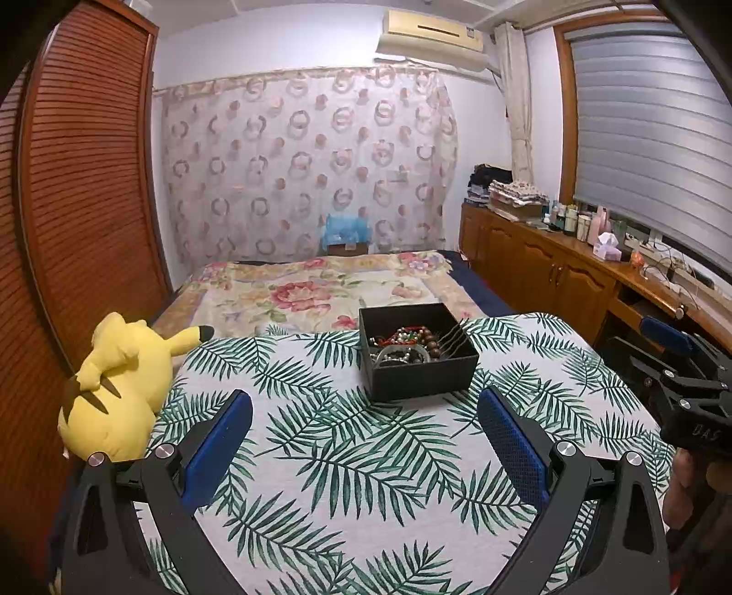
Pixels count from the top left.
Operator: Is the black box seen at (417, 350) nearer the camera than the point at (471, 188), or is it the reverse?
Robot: I'd say the black box seen at (417, 350).
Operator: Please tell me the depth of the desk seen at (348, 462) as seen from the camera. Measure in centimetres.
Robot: It's 25.3 cm away.
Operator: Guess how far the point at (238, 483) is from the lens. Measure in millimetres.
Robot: Looks like 220 mm.
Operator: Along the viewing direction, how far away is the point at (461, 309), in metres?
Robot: 1.077 m from the camera.
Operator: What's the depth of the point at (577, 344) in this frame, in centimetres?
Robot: The depth is 40.0 cm.
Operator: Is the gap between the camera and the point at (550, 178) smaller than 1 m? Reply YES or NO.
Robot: NO
